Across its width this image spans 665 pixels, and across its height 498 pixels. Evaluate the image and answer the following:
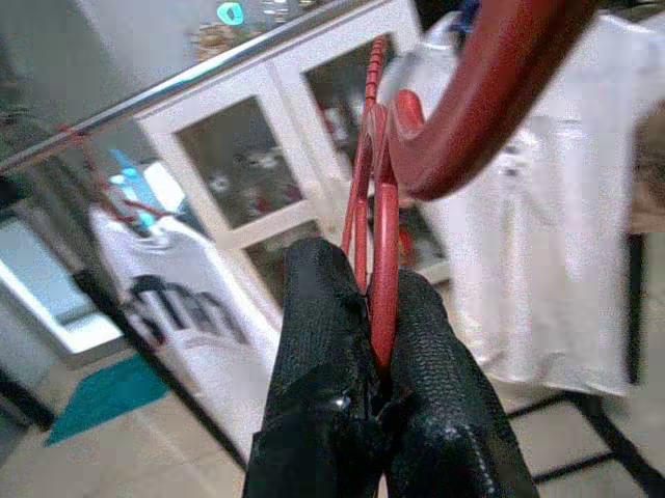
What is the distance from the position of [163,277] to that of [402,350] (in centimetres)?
53.6

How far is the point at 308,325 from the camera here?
0.066 m

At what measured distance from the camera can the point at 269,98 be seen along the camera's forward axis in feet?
3.315

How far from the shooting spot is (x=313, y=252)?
8.3 centimetres

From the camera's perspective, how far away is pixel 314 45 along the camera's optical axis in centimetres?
95.4

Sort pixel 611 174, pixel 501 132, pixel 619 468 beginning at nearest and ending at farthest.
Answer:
pixel 501 132
pixel 611 174
pixel 619 468

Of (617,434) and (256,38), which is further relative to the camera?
(617,434)

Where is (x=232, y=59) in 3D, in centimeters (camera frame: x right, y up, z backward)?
(-11.4, 21.3, -48.3)

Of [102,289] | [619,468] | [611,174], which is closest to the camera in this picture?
[611,174]

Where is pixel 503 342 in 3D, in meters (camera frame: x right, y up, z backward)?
(0.272, -0.156, -0.666)

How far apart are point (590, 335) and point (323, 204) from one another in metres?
0.734

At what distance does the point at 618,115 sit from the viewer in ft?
1.411

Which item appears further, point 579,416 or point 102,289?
point 579,416

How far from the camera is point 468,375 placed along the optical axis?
6.2 centimetres

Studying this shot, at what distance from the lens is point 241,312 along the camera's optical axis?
476 mm

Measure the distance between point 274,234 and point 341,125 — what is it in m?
0.359

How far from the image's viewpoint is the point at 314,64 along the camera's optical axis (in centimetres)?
97.6

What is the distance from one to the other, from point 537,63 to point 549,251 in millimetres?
569

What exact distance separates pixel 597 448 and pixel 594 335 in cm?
40.7

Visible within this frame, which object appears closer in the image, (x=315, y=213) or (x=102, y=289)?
(x=102, y=289)

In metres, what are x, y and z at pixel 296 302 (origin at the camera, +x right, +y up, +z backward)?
(-0.006, -0.010, -0.071)

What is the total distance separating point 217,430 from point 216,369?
16.9cm

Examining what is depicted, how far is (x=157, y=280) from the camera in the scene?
56.3 cm
